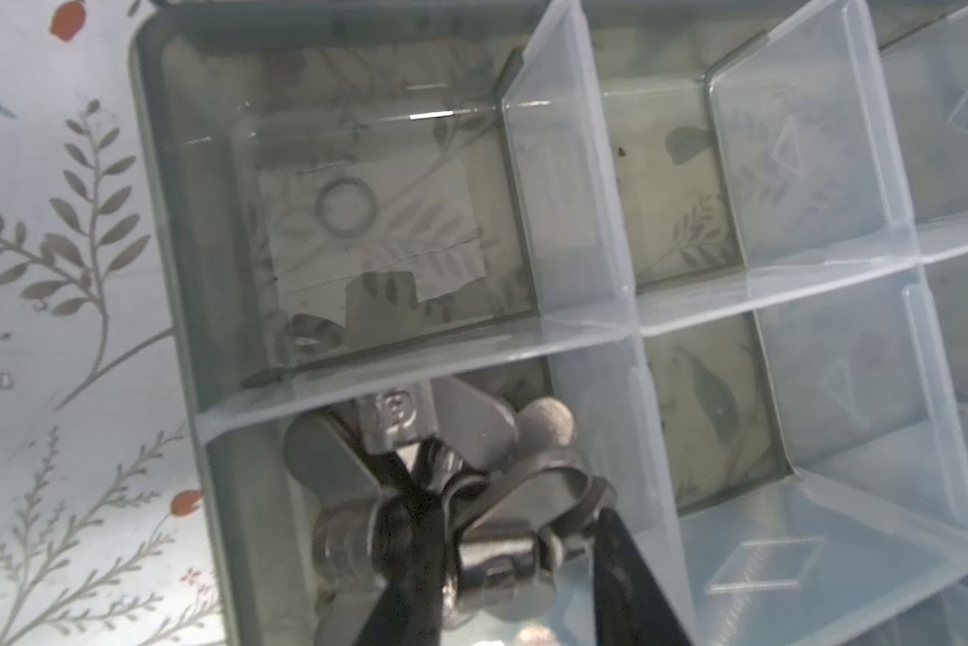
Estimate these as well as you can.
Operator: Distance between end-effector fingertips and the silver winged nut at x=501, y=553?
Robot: About 3 millimetres.
